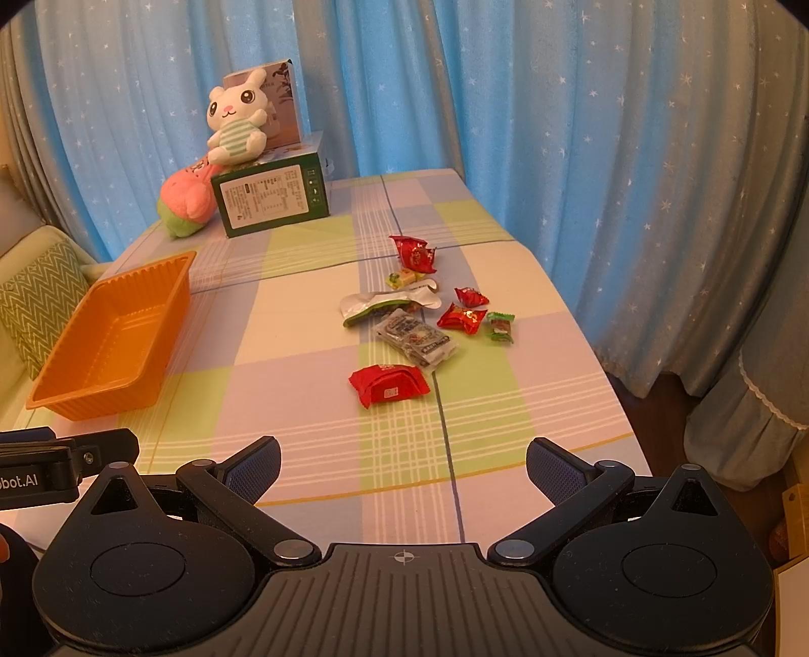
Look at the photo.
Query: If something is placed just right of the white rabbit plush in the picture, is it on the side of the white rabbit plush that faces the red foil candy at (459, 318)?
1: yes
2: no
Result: 1
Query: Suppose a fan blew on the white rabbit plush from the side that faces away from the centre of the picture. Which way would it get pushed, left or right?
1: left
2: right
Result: 2
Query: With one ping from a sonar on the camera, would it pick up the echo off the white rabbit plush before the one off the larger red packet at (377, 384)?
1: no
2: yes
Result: 1
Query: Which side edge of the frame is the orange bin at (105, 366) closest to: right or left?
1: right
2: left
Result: 2
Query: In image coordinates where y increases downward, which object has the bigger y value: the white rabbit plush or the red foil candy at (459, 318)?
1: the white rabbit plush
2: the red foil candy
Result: 2
